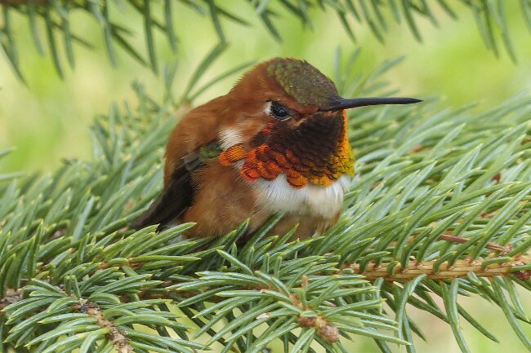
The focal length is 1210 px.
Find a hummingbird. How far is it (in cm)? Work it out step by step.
Pixel: (262, 156)
Endpoints: (132, 224), (419, 99)
Size in pixels = sqrt((419 - 132)^2 + (224 - 99)^2) = 313 px
Actual size: about 5.6 cm
Distance from the camera = focal length * actual size / size in pixels = 1210 * 5.6 / 313 = 21.6 cm
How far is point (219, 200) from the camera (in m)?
0.215
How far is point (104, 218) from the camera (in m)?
0.208
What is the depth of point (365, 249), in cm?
18.9
